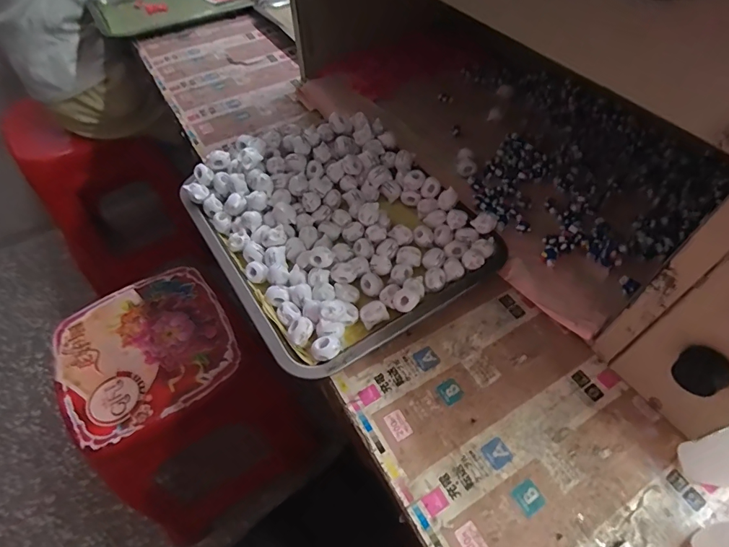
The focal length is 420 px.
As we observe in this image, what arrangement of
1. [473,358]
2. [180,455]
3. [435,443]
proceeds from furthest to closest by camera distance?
[180,455] → [473,358] → [435,443]

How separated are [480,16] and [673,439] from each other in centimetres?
38.7

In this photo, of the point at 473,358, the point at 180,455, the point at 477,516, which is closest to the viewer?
the point at 477,516

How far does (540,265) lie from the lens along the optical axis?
430 mm

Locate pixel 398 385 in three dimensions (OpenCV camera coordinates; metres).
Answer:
(0.030, 0.099, 0.370)

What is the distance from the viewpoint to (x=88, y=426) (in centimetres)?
64.6

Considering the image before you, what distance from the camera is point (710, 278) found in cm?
27.1

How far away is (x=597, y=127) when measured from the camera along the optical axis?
0.570 m

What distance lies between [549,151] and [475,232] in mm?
186

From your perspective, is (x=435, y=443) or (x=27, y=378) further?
(x=27, y=378)

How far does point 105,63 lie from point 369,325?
1.379 m

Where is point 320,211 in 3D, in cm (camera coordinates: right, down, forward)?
(-5.0, -7.0, 47.8)

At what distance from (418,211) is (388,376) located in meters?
0.205

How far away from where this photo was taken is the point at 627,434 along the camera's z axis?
34.7 centimetres

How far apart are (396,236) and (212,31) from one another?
771mm

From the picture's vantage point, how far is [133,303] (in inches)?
31.79

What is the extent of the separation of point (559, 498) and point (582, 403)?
8.3cm

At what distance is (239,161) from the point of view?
0.484 m

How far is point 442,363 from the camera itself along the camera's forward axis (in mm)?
381

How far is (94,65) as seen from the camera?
1.293m

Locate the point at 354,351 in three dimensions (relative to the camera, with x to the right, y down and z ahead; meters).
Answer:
(-0.009, 0.069, 0.368)

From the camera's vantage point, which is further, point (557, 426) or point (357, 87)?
point (357, 87)

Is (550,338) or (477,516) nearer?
(477,516)
